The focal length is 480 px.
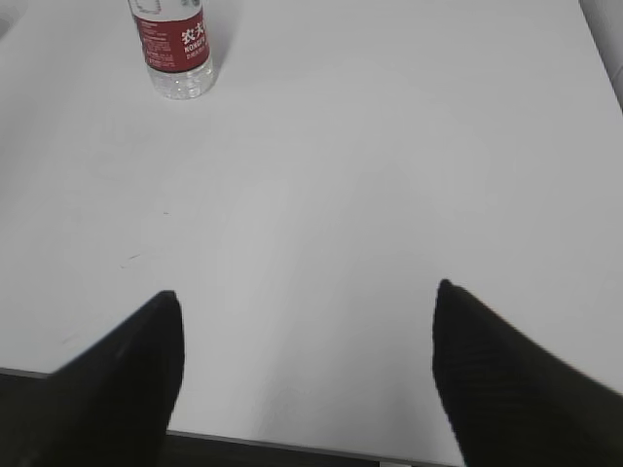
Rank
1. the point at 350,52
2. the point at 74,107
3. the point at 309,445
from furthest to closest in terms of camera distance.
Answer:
the point at 350,52 > the point at 74,107 > the point at 309,445

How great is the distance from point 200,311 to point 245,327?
37mm

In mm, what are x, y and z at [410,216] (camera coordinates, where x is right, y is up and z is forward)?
(85, -1, 418)

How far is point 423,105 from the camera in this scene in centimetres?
50.1

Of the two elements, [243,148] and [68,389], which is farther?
[243,148]

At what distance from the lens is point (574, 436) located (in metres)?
0.067

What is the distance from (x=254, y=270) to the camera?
0.378m

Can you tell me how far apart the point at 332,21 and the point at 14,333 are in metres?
0.461

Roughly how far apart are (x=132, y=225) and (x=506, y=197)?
0.328 metres

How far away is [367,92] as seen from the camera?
508mm

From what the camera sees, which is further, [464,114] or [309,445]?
[464,114]

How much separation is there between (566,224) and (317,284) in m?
0.228

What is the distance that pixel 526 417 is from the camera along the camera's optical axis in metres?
0.079

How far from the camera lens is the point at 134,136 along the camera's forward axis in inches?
17.84

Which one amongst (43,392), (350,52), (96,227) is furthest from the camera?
(350,52)

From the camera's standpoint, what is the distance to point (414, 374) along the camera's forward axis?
0.339m

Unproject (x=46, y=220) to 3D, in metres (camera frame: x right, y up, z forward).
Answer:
(-0.219, -0.004, 0.394)

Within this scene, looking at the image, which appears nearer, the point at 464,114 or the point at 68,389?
the point at 68,389

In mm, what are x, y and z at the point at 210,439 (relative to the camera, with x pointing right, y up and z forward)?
(-66, -144, 310)

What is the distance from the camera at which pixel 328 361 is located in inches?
13.39

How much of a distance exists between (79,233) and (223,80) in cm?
21.9

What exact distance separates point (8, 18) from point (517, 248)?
1.953 ft

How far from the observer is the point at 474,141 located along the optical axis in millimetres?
475
